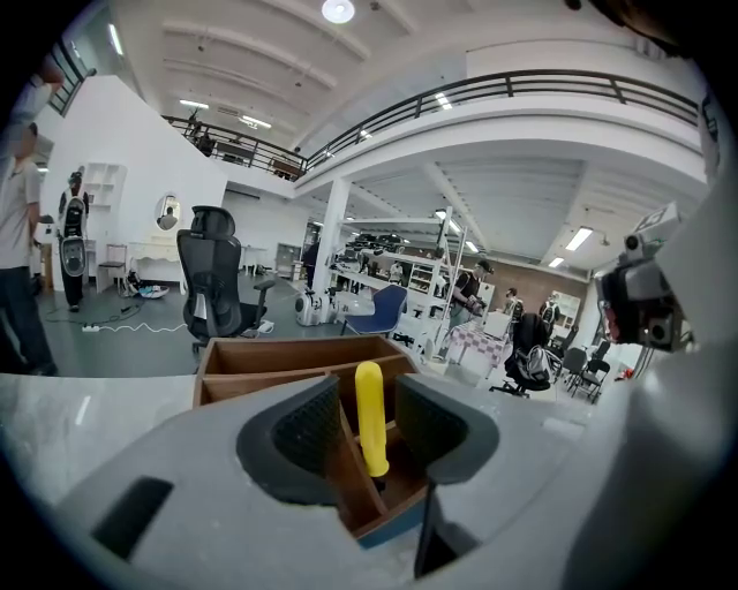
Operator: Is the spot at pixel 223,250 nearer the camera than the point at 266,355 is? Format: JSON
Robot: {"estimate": false}
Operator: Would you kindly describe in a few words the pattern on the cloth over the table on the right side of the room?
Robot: Pink and white checks
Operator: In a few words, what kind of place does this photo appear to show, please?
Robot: A large indoor workshop or lab
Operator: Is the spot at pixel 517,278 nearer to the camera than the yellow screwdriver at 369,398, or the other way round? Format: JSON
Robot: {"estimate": "yellow screwdriver at 369,398"}
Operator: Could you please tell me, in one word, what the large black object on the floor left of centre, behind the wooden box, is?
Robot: Chair
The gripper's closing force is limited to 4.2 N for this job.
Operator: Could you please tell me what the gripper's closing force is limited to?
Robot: The gripper's closing force is limited to 4.2 N.
